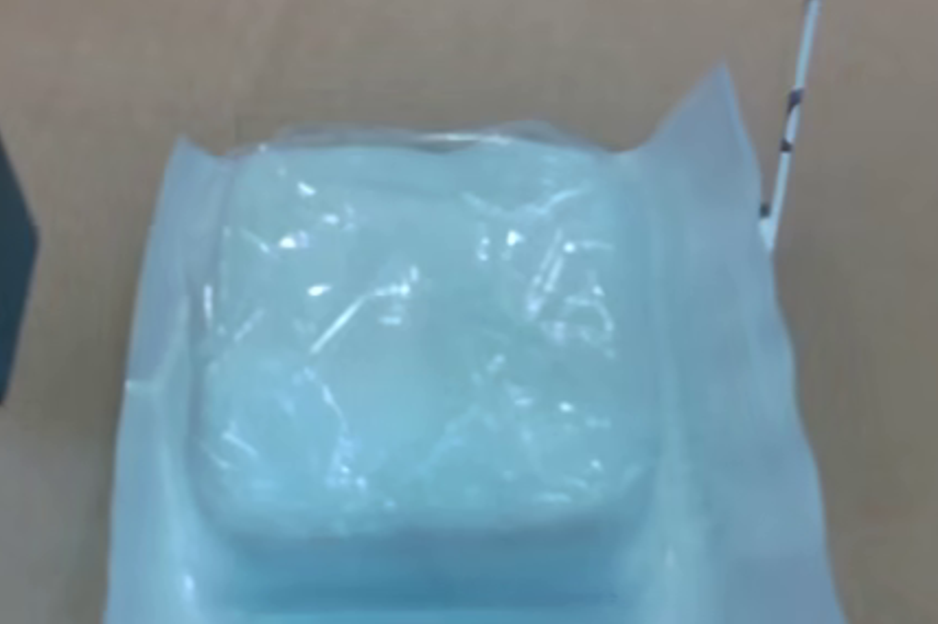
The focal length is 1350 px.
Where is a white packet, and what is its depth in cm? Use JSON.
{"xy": [461, 384], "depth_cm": 14.9}
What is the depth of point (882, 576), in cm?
15.8
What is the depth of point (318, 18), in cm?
20.3
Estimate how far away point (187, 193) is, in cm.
17.8
